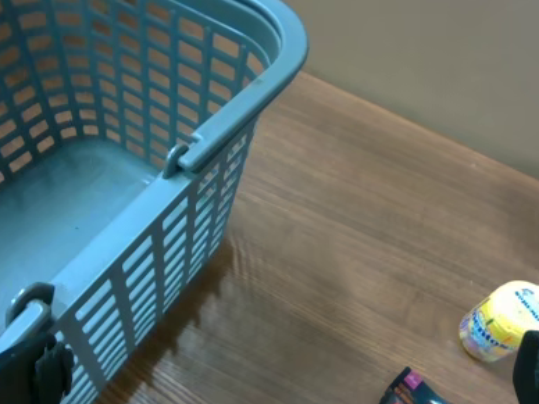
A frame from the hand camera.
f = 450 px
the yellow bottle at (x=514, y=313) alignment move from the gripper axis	21.5 centimetres to the right, 21.7 centimetres down.
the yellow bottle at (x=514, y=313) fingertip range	40.7 centimetres.
